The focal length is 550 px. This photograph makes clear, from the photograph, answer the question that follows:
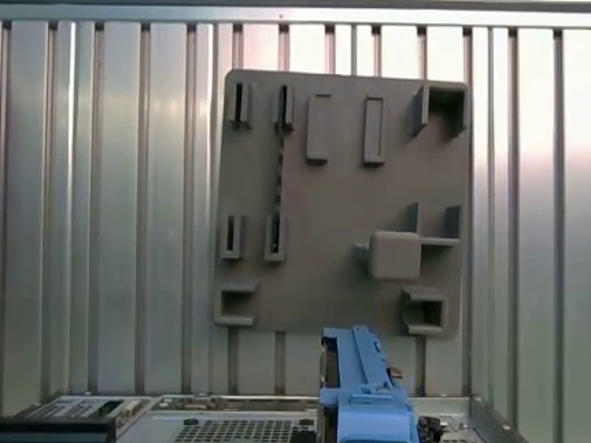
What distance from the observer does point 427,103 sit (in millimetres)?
418

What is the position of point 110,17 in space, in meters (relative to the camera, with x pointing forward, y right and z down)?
(0.474, -0.157, -0.174)

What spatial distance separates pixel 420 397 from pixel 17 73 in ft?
1.438

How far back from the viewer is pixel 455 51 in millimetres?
462

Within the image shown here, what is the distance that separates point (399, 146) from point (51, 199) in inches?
11.74

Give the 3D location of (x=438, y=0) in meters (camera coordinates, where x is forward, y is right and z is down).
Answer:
(0.464, 0.123, -0.190)

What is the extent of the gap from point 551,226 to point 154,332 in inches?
13.74

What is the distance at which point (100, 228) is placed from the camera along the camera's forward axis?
466mm

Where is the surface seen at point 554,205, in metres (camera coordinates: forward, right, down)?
(0.453, 0.222, -0.014)

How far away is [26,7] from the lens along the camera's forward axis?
1.565 feet

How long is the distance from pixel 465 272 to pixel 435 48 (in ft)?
0.634

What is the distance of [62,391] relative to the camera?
1.509 ft

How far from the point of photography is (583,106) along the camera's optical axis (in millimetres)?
456

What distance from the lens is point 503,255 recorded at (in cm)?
45.4

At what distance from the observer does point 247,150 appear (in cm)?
45.7

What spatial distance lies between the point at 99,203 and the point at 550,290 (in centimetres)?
39.1

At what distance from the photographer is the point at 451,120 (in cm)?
45.2

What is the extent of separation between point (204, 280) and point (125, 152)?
12.7 cm
